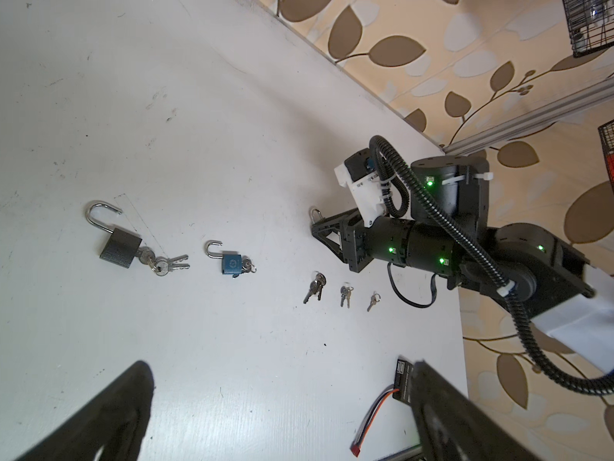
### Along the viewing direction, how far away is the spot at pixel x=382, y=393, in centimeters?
48.6 cm

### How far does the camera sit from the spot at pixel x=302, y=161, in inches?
17.9 in

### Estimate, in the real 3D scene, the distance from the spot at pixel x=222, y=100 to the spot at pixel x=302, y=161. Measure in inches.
6.3 in

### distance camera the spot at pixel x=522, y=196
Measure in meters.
0.753 m

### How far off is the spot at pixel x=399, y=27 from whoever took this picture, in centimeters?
53.1 cm

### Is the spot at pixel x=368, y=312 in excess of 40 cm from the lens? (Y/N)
Y

